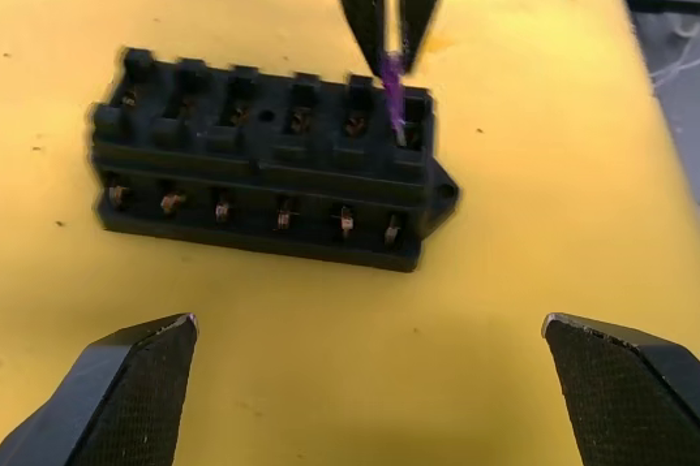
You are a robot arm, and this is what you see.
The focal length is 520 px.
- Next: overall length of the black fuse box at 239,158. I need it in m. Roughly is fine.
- 0.10 m
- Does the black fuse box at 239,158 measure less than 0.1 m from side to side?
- yes
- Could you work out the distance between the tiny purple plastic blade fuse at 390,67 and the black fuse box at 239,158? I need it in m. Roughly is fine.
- 0.04 m
